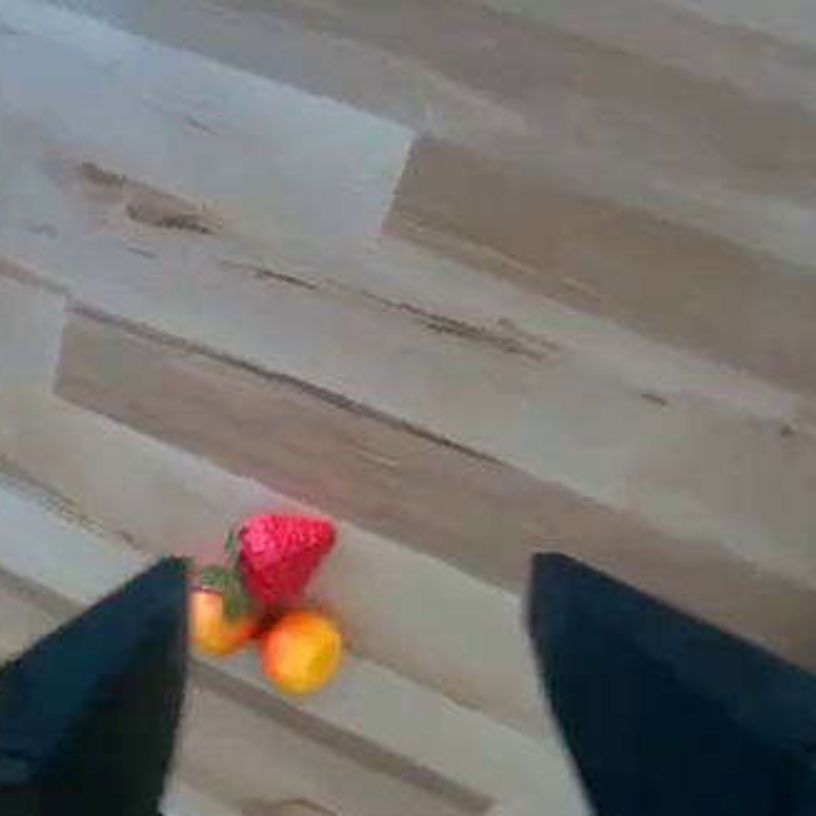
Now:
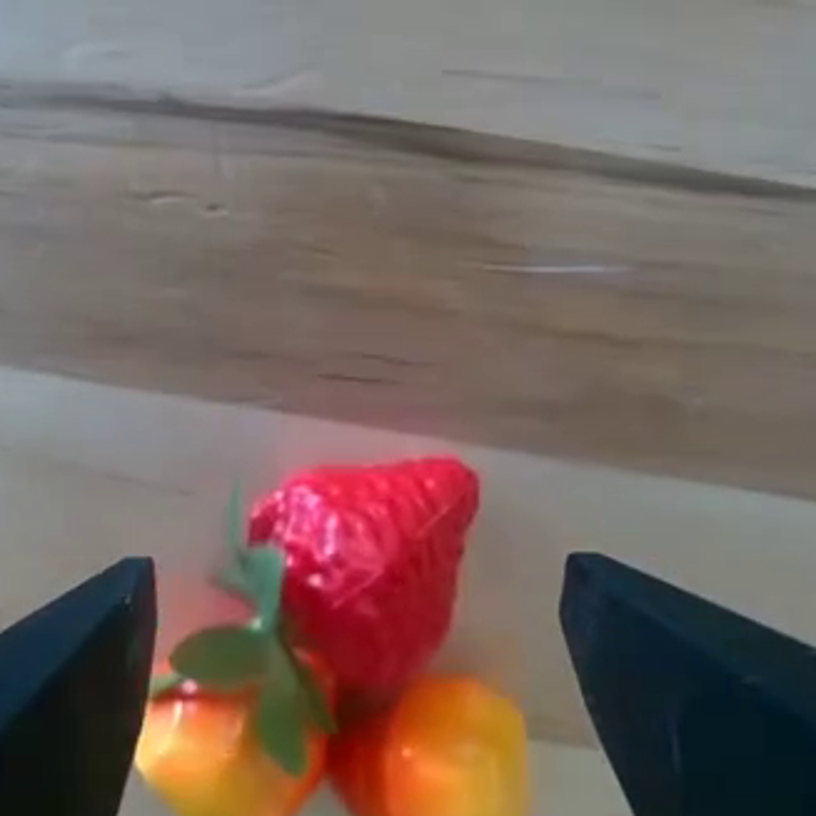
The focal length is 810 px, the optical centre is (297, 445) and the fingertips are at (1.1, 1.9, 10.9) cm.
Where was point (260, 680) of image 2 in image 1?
[227, 589]
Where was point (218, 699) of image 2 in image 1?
[210, 592]
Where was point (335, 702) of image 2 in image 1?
[263, 610]
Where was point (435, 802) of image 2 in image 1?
[286, 655]
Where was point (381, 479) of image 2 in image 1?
[295, 524]
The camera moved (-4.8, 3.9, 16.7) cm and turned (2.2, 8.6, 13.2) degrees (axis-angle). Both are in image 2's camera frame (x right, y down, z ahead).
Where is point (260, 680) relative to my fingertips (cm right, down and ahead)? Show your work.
In image 1: (227, 589)
Lens distortion: small
Corrected for the turn = (227, 589) rotated by (-2.2, -8.6, -13.2) degrees = (142, 651)
Disparity in x = 142 - 260 = -118 px
Pixels from centre = 142 - 297 = -155 px
Depth = (focal length · move right - pixels from centre · move ahead) / disparity = (810 · (-4.8) - (-155) · 16.7) / (-118) = (-3888 - (-2588.5)) / (-118) = -1299.5 / (-118) = 11.0 cm
Right of the camera = (x - centre x) · depth / focal length = (260 - 297) · 11.0 / 810 = -0.5 cm
Down from the camera = (y - centre y) · depth / focal length = (680 - 445) · 11.0 / 810 = 3.2 cm
From the fingertips = (right, down, depth) - fingertips = (-0.5, 3.2, 11.0) - (1.1, 1.9, 10.9) = (-1.6, 1.3, 0.1) cm
Would closing now pinch that exact spot? maybe
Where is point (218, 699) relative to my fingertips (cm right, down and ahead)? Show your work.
In image 1: (210, 592)
Lens distortion: small
Corrected for the turn = (210, 592) rotated by (-2.2, -8.6, -13.2) degrees = (125, 659)
Disparity in x = 125 - 218 = -93 px
Pixels from centre = 125 - 297 = -172 px
Depth = (focal length · move right - pixels from centre · move ahead) / disparity = (810 · (-4.8) - (-172) · 16.7) / (-93) = (-3888 - (-2872.4)) / (-93) = -1015.6 / (-93) = 10.9 cm
Right of the camera = (x - centre x) · depth / focal length = (218 - 297) · 10.9 / 810 = -1.1 cm
Down from the camera = (y - centre y) · depth / focal length = (699 - 445) · 10.9 / 810 = 3.4 cm
From the fingertips = (right, down, depth) - fingertips = (-1.1, 3.4, 10.9) - (1.1, 1.9, 10.9) = (-2.2, 1.5, 0.0) cm
Would closing now pinch that exact spot? maybe
